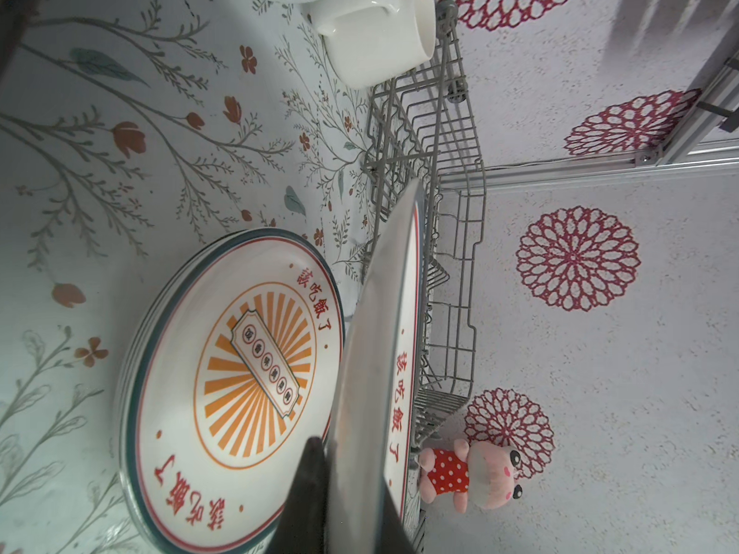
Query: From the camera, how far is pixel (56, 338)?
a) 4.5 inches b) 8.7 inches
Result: a
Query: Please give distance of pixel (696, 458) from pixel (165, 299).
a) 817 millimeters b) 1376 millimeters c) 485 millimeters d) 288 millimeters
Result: a
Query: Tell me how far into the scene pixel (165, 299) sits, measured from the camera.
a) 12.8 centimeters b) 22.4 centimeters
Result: a
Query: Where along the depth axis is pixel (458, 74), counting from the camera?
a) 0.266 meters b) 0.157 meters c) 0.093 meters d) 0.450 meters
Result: d
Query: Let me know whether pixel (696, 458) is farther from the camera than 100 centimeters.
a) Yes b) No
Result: b
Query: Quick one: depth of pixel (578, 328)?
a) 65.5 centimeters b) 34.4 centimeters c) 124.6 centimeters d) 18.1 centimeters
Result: a
